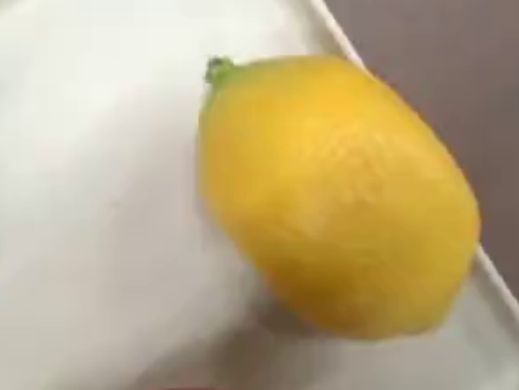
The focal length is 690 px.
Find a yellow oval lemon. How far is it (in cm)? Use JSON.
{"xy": [330, 183], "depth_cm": 16.1}
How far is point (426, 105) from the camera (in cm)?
21.7
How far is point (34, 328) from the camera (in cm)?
22.6
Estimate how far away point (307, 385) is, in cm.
23.1
